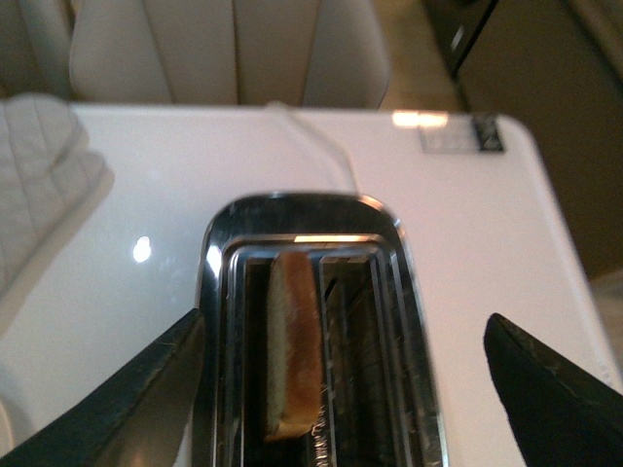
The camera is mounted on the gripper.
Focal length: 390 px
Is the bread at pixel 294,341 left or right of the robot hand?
left
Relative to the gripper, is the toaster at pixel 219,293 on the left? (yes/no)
Yes
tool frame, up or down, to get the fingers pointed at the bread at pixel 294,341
down
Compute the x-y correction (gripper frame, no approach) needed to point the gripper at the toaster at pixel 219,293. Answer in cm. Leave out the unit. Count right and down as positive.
(-7.0, 9.2)
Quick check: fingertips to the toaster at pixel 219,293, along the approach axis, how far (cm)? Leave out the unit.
12.9
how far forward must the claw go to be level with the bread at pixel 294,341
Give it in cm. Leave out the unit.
7.1
